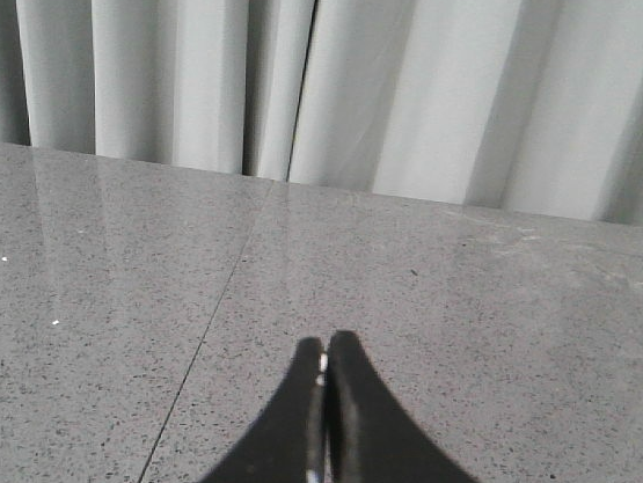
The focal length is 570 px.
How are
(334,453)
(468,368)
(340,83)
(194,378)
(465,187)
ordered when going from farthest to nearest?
(465,187) > (340,83) > (468,368) > (194,378) > (334,453)

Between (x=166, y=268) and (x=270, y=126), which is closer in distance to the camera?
(x=166, y=268)

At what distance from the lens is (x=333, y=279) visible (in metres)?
0.53

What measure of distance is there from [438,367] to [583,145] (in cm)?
41.8

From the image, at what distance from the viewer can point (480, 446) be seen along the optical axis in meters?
0.37

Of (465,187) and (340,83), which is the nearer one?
(340,83)

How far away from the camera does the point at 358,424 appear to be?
81 mm

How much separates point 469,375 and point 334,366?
0.35 metres

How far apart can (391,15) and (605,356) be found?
43.4cm

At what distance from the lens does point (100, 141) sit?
726 millimetres

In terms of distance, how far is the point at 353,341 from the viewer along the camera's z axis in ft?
0.36

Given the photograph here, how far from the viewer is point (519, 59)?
0.66 meters

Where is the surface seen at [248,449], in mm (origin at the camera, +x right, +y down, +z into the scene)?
(-9, 27, 75)

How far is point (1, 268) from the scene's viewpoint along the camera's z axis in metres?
0.48

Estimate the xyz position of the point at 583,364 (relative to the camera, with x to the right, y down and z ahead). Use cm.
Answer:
(20.7, 9.7, 45.7)

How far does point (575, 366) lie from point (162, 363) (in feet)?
1.03

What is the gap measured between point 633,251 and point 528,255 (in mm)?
139

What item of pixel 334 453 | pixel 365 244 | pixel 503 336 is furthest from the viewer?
pixel 365 244

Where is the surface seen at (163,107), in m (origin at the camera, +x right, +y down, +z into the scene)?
(-0.200, -0.171, 0.722)

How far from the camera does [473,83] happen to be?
26.21 inches

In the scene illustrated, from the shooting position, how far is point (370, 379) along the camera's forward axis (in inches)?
3.69

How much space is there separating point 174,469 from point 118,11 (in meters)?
0.53

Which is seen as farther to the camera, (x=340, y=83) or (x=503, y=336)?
(x=340, y=83)
